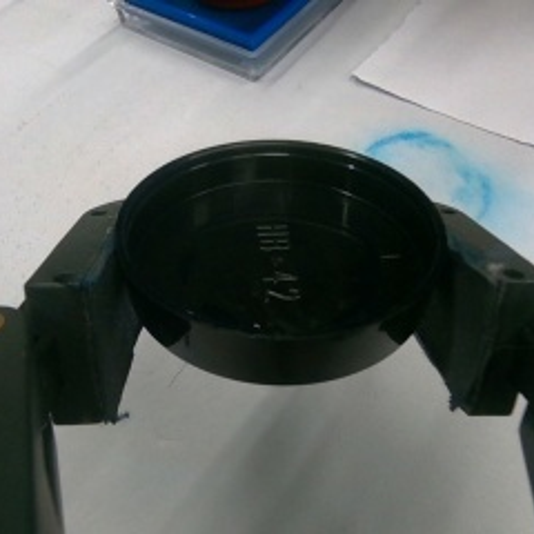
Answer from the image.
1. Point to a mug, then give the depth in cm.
I don't see any mug in this image.
